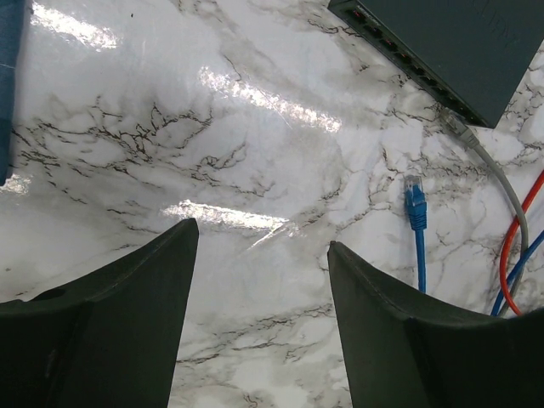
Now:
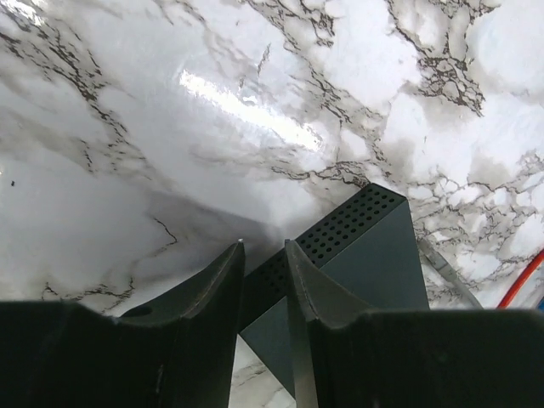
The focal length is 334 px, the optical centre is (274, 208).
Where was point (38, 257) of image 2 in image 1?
[148, 79]
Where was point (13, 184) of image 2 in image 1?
[132, 15]
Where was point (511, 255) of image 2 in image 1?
[533, 139]
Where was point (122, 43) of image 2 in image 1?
out of view
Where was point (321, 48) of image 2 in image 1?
out of view
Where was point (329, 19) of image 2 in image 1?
out of view
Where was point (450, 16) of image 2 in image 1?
out of view
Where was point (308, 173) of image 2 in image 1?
[336, 28]
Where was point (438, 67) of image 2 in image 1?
out of view
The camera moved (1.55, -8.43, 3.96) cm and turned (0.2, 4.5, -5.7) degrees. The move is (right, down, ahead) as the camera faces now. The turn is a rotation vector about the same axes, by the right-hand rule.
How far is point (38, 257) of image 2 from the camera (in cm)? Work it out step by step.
Same point in image 1: (148, 79)
Lens distortion: small
Without the rotation = (148, 79) rotated by (-0.2, -4.5, 5.7) degrees = (131, 63)
Disparity in y = 63 − 257 = -194 px
Pixels from centre = 63 − 208 = -145 px
Depth = (focal length × move down − pixels from centre × move ahead) ÷ disparity = (334 × (-8.43) − (-145) × 3.96) ÷ (-194) = (-2815.62 − (-574.2)) ÷ (-194) = -2241.42 ÷ (-194) = 11.6 cm
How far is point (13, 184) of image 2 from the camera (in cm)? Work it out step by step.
Same point in image 1: (132, 15)
Lens distortion: small
Without the rotation = (132, 15) rotated by (-0.2, -4.5, 5.7) degrees = (121, -5)
Disparity in y = -5 − 184 = -189 px
Pixels from centre = -5 − 208 = -213 px
Depth = (focal length × move down − pixels from centre × move ahead) ÷ disparity = (334 × (-8.43) − (-213) × 3.96) ÷ (-189) = (-2815.62 − (-843.48)) ÷ (-189) = -1972.14 ÷ (-189) = 10.4 cm
